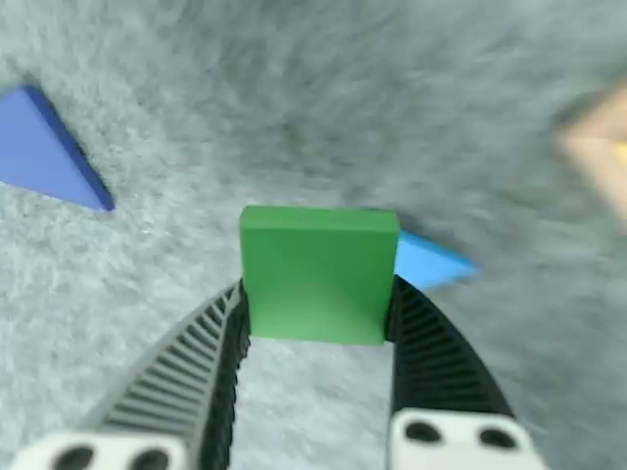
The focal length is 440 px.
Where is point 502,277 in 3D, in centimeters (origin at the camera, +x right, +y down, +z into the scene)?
(6.7, 1.6, 15.2)

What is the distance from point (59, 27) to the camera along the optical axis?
0.491 ft

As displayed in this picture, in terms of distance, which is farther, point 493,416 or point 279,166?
point 279,166

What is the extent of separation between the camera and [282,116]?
14.8 centimetres

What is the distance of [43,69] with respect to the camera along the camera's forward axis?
0.508ft

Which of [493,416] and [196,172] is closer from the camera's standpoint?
[493,416]

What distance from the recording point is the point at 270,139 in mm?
150

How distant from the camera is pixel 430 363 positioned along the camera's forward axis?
92mm

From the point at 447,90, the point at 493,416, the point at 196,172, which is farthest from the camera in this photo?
the point at 196,172

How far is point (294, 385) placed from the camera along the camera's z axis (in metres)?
0.18

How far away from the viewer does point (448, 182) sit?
13.6 cm

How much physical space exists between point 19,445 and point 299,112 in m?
0.21

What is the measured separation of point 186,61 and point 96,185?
55mm

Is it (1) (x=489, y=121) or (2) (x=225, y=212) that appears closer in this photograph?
(1) (x=489, y=121)

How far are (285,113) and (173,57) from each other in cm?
4.1

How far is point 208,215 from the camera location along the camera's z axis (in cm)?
16.0

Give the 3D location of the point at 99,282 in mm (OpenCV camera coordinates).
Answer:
(-79, 21, 174)

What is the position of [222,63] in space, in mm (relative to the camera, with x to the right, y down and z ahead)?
(-26, -54, 146)

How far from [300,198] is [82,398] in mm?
131

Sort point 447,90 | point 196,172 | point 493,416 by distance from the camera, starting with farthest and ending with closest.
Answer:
point 196,172 → point 447,90 → point 493,416

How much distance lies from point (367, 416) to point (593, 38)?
15.5 centimetres

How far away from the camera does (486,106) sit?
0.13 meters

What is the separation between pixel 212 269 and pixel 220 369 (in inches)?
3.12
